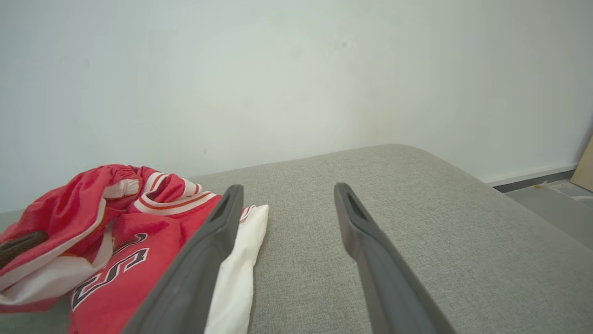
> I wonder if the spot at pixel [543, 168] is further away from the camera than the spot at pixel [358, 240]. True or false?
True
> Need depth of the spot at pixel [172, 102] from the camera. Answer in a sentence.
The spot at pixel [172, 102] sits 516 millimetres from the camera.
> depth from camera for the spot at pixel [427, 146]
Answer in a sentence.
The spot at pixel [427, 146] appears at a camera distance of 640 millimetres.
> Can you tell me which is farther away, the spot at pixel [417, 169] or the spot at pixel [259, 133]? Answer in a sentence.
Out of the spot at pixel [417, 169] and the spot at pixel [259, 133], the one further from the camera is the spot at pixel [259, 133].
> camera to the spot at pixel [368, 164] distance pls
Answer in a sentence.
The distance from the camera to the spot at pixel [368, 164] is 391 millimetres.
